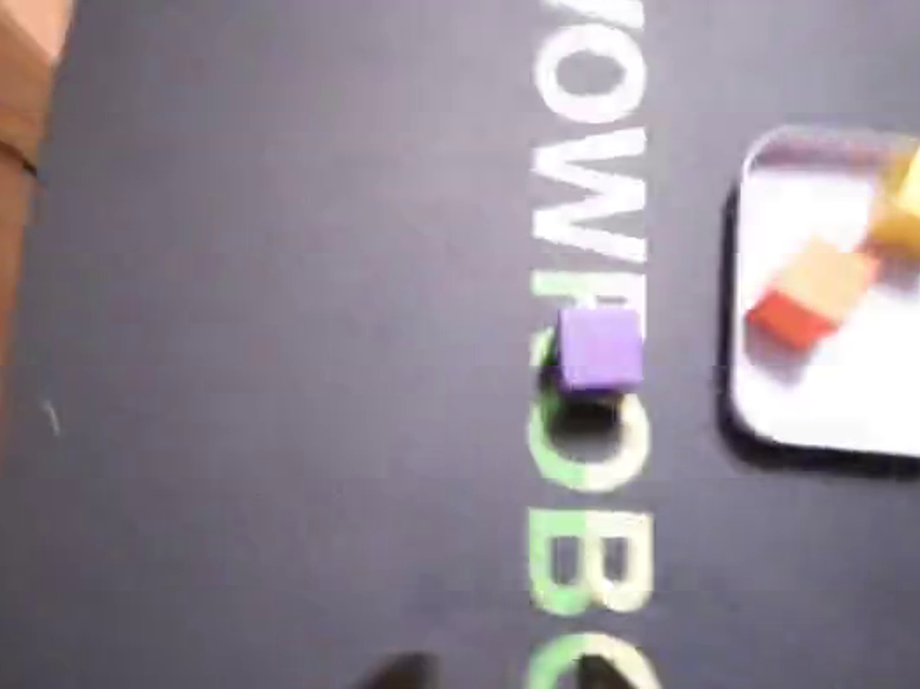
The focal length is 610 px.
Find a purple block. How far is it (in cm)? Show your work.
Location: (600, 347)
Opposite edges: (599, 306), (599, 391)
Size in pixels = 391 − 306 = 85 px
True size ≈ 3.0 cm
Distance from the camera = focal length × true size ÷ size in pixels = 610 × 3.0 ÷ 85 = 21.5 cm
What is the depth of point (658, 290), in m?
0.243
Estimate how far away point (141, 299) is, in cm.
23.7
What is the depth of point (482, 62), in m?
0.249
